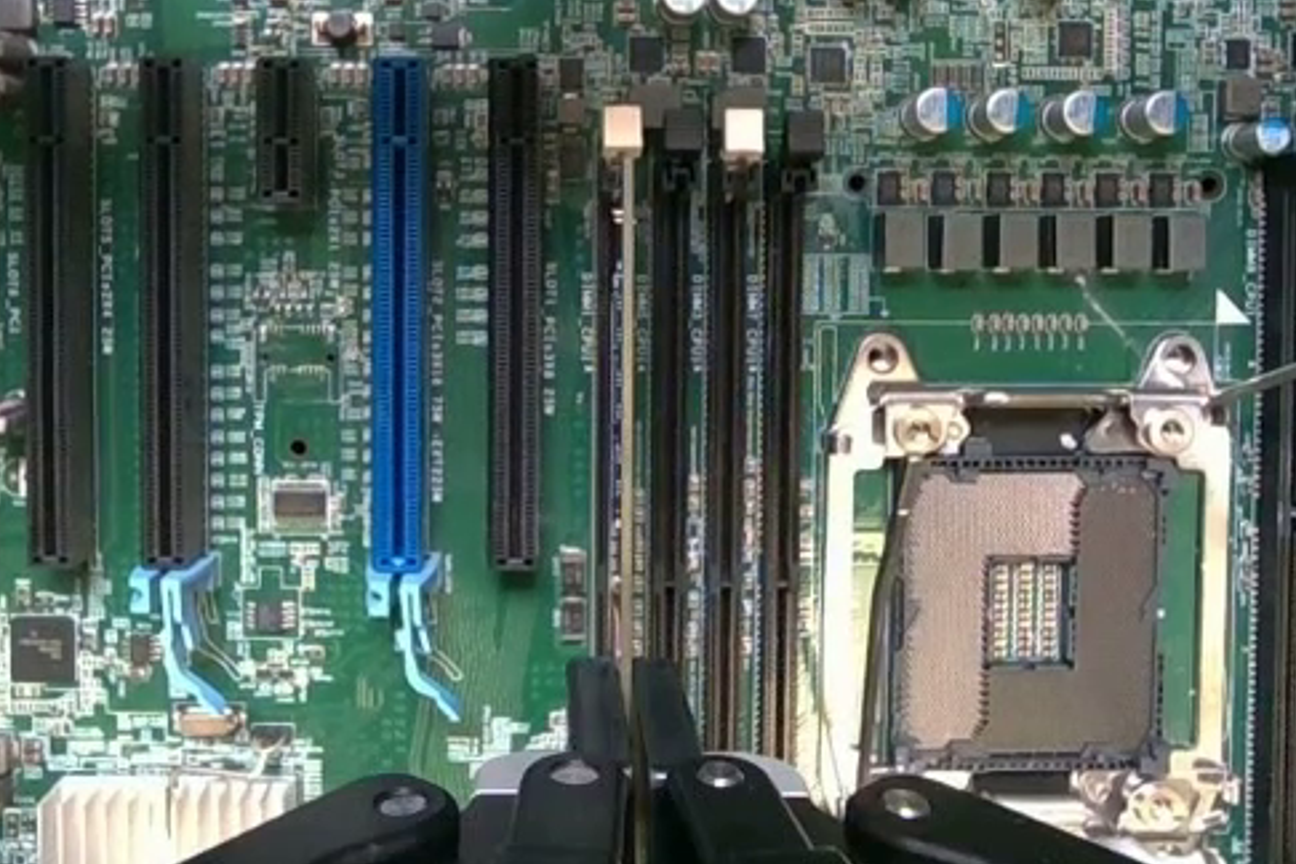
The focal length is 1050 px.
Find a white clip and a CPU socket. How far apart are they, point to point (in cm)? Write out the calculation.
White clip: at (622, 126), depth ~ 17.4 cm
CPU socket: at (1014, 609), depth ~ 19.4 cm
Difference across the image ~ 11.4 cm
Depth difference = 19.4 - 17.4 = 2.0 cm
Distance = sqrt(difference across the image**2 + depth difference**2) = sqrt(11.4**2 + 2.0**2) = 11.6 cm
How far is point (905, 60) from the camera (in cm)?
19.3
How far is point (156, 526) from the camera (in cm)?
18.7
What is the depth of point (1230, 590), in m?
0.20
